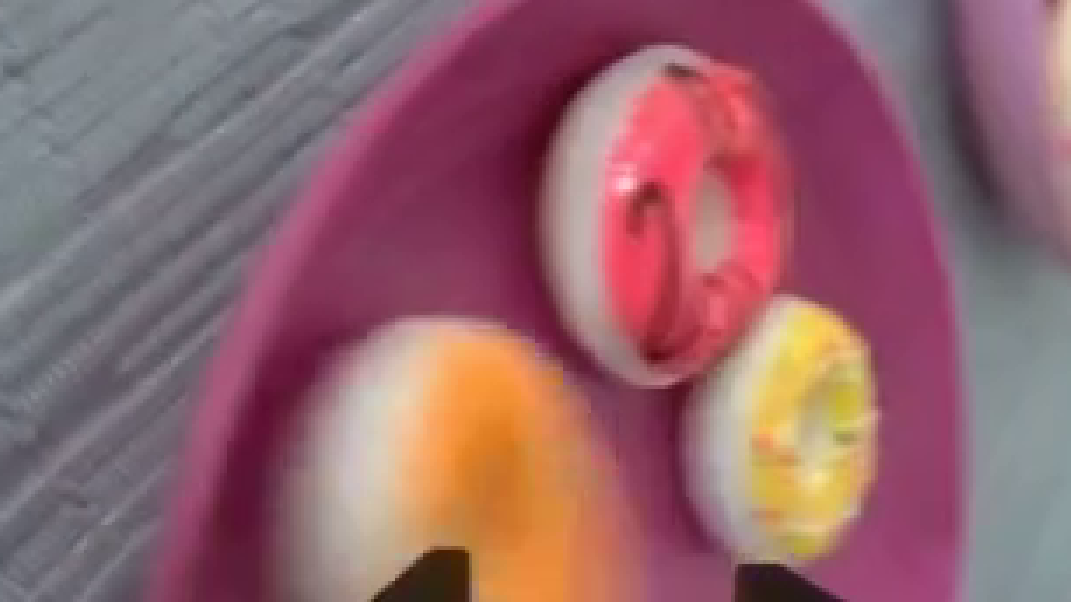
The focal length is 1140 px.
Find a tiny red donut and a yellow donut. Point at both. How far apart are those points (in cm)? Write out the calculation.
Tiny red donut: pixel (666, 222), depth ≈ 17.5 cm
Yellow donut: pixel (782, 414), depth ≈ 20.6 cm
Difference across the image ≈ 3.9 cm
Depth difference = 20.6 − 17.5 = 3.1 cm
Total distance = √(difference across the image² + depth difference²) = √(3.9² + 3.1²) = 5.0 cm
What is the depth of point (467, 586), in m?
0.100
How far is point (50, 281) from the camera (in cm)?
13.5
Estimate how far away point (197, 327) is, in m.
0.148
